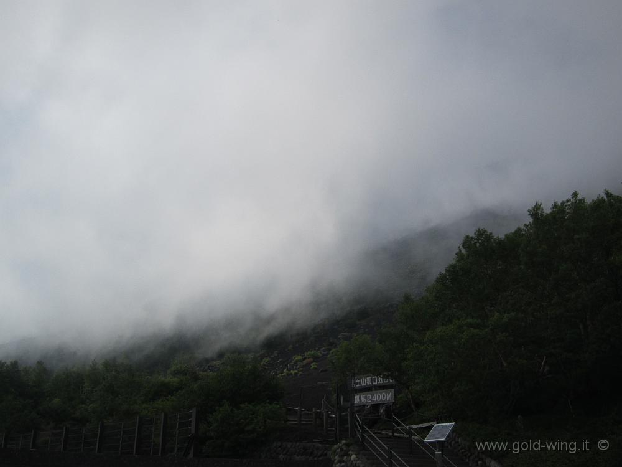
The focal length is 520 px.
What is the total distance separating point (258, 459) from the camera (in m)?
19.2

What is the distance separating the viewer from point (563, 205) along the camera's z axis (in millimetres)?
24000

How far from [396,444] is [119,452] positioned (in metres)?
13.0

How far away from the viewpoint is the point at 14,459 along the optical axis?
51.1ft

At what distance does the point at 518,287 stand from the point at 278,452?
45.8 feet

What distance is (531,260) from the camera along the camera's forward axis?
2372 cm

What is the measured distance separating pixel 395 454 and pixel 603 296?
10500 millimetres

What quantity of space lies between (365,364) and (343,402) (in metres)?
11.9

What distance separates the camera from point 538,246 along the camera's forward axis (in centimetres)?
2347

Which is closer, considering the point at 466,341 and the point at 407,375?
the point at 466,341

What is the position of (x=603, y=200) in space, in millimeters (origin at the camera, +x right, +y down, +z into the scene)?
(13065, -1486, 23188)

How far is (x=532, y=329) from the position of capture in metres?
22.4

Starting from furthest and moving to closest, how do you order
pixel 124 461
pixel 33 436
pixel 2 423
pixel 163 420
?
1. pixel 2 423
2. pixel 33 436
3. pixel 163 420
4. pixel 124 461

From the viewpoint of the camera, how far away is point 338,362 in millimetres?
42312

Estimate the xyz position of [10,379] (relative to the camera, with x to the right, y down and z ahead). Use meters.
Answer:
(-31.74, 15.39, 54.81)

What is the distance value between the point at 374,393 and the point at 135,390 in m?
29.3

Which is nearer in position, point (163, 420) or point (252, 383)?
point (163, 420)

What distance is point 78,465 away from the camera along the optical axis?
18.4m

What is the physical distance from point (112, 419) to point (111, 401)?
377cm

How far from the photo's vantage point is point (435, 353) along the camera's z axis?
2194 centimetres

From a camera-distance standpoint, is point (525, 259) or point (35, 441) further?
point (35, 441)

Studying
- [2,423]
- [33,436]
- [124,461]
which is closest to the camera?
[124,461]

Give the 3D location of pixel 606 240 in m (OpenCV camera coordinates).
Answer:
(12.59, 0.28, 22.16)
